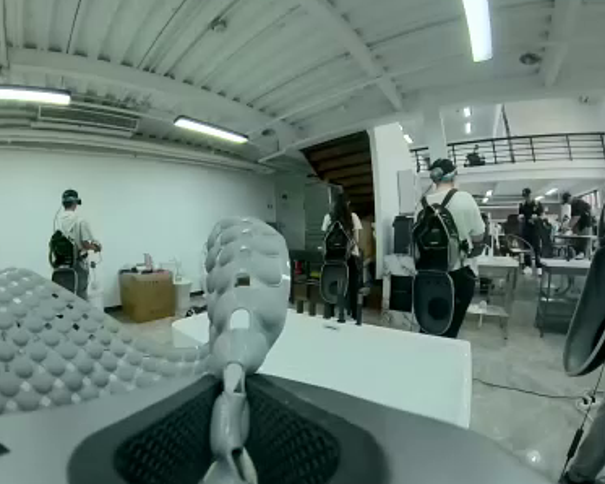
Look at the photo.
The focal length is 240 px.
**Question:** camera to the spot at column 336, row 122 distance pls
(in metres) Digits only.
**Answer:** 3.548

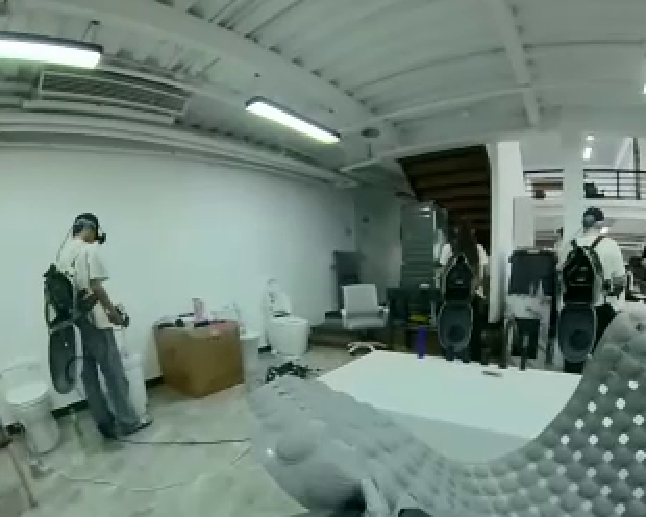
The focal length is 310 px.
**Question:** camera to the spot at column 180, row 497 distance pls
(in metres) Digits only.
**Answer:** 1.285

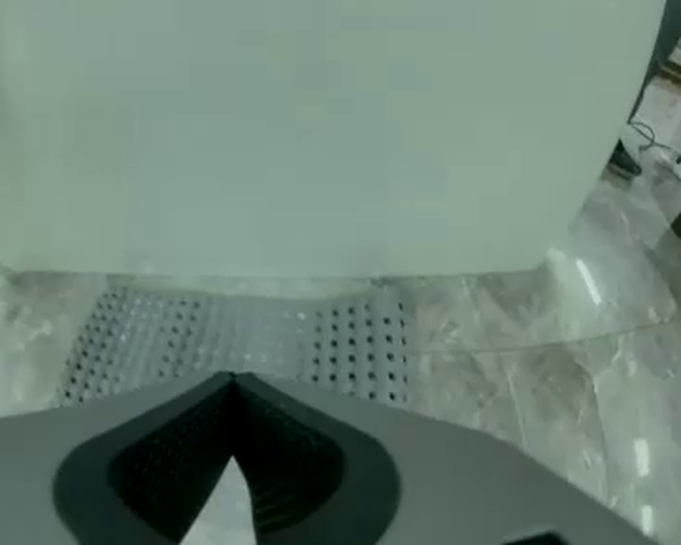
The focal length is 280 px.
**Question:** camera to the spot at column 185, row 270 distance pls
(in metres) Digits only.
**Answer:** 0.501

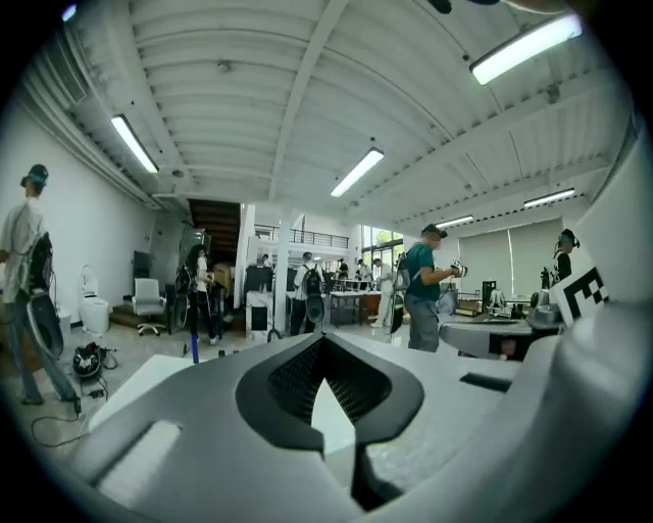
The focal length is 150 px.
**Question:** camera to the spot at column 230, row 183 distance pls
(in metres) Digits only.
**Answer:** 2.650

